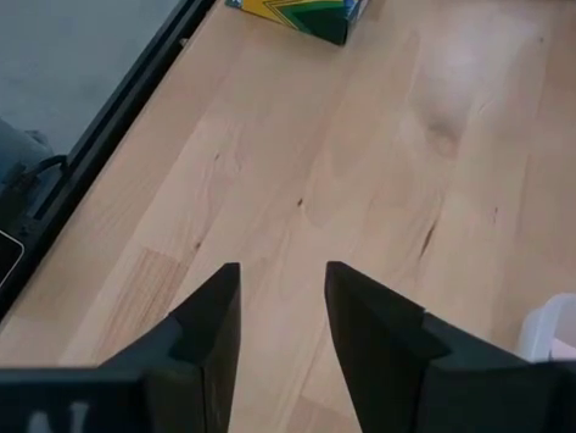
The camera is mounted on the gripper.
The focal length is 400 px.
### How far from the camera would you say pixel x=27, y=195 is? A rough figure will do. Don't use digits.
twenty-four centimetres

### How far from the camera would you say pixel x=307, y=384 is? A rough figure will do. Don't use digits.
twenty-three centimetres

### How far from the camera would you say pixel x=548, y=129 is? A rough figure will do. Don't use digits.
thirty-one centimetres

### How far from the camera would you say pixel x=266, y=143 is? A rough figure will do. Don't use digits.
thirty centimetres

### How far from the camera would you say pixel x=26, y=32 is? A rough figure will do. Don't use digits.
one hundred three centimetres

